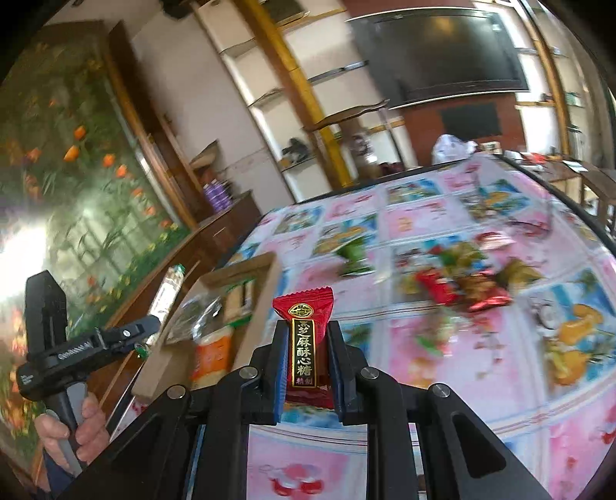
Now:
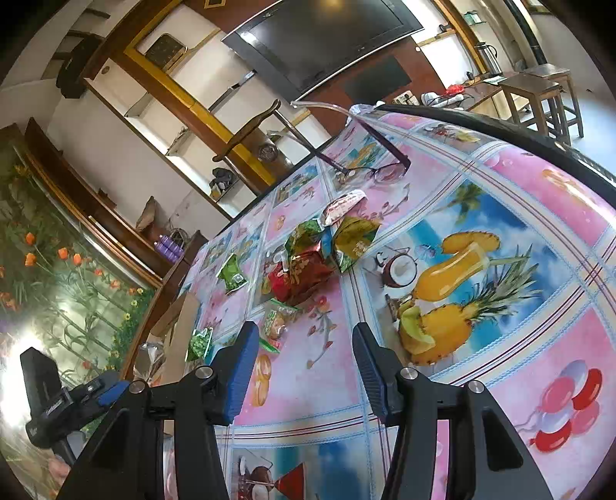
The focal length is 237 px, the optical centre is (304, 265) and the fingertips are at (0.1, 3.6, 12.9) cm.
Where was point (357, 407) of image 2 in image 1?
[522, 413]
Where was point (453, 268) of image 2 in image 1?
[578, 327]
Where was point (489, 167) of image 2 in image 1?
[602, 265]
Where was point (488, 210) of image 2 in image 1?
[599, 296]
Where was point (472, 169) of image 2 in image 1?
[592, 262]
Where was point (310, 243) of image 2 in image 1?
[470, 263]
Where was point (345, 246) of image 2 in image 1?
[515, 282]
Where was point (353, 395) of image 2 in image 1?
[520, 405]
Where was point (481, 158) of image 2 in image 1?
[598, 256]
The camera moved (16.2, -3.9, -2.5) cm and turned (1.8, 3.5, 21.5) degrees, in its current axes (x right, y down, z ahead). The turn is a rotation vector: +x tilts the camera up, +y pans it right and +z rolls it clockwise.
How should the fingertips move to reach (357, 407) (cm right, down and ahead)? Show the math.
In image 1: (522, 413)
Lens distortion: too large to triangulate
Depth ~ 12.6 cm
Right of the camera ~ 3.3 cm
Down from the camera ~ 8.9 cm
Offset = (right, down, depth) - fingertips = (3.3, 8.9, 12.6) - (0.1, 3.6, 12.9) = (3.2, 5.3, -0.3) cm
If I closed now, would that point be between the fingertips? no
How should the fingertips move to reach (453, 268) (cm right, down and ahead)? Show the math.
In image 1: (578, 327)
Lens distortion: too large to triangulate
Depth ~ 13.7 cm
Right of the camera ~ 10.1 cm
Down from the camera ~ 0.2 cm
Offset = (right, down, depth) - fingertips = (10.1, 0.2, 13.7) - (0.1, 3.6, 12.9) = (10.0, -3.4, 0.8) cm
If I closed now, would that point be between the fingertips? no
